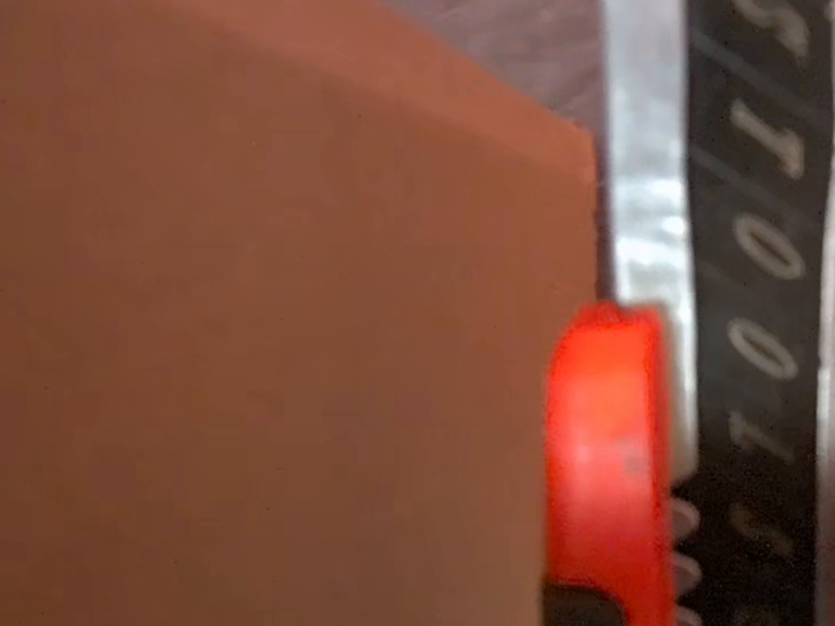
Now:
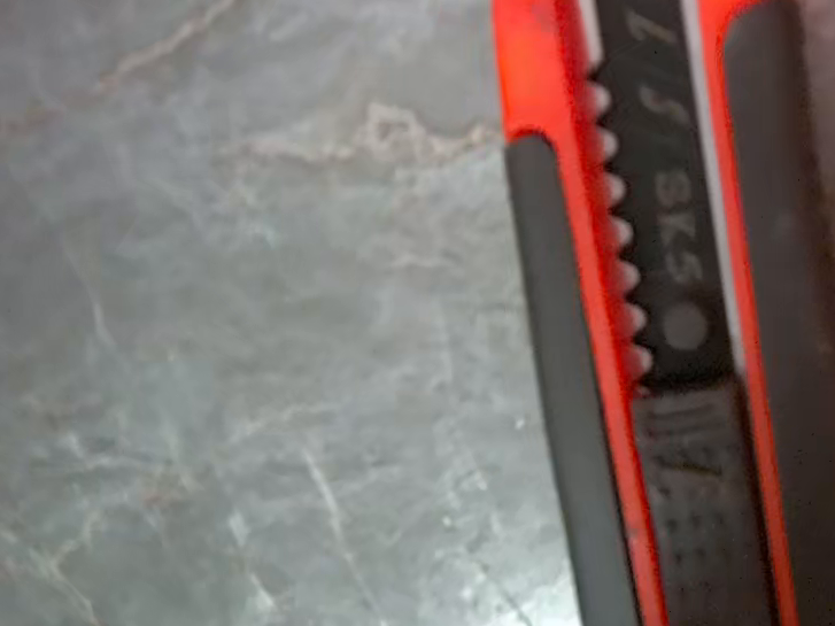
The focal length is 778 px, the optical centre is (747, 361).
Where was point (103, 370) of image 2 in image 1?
out of view
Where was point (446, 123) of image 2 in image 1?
out of view
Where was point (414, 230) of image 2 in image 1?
out of view
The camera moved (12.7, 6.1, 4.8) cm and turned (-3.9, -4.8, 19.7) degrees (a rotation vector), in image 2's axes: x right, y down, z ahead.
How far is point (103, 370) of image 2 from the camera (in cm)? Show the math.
Match in image 1: out of view, so can't triangulate
Estimated depth ≈ 10.5 cm
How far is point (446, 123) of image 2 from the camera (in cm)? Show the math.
Match in image 1: out of view, so can't triangulate
Estimated depth ≈ 9.1 cm
